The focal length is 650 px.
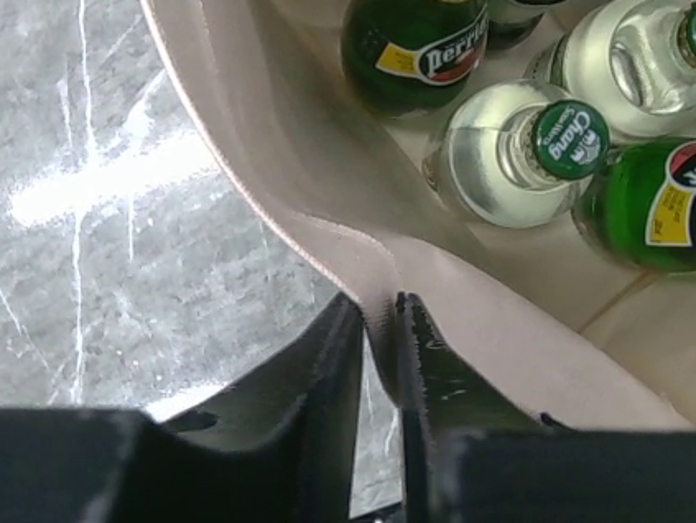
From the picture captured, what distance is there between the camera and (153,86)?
369mm

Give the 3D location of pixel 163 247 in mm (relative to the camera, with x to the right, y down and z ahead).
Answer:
(-104, -8, 378)

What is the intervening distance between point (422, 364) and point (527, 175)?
147 mm

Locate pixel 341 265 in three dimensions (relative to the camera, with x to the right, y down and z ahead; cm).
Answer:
(-0.1, 0.1, 14.2)

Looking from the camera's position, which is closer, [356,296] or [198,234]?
[356,296]

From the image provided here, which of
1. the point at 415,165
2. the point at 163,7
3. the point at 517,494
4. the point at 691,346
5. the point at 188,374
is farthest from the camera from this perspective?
the point at 188,374

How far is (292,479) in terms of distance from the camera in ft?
0.27

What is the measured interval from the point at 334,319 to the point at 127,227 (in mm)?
282

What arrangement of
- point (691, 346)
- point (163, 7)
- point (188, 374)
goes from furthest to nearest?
point (188, 374)
point (691, 346)
point (163, 7)

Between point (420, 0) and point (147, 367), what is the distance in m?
0.27

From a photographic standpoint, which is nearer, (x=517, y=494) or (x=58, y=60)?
(x=517, y=494)

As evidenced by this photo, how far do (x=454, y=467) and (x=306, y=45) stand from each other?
328 mm

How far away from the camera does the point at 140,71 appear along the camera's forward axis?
36.9cm

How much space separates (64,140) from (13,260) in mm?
73

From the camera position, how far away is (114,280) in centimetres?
37.9

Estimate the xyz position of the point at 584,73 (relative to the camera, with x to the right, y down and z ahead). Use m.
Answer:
(0.101, -0.080, 0.262)

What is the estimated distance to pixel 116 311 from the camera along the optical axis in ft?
1.25

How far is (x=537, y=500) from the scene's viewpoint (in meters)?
0.03

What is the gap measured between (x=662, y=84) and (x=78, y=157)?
305 millimetres

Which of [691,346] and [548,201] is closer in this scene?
[548,201]

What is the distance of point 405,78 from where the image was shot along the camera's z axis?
265mm

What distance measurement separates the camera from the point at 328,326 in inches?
4.72

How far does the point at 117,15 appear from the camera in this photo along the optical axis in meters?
0.37
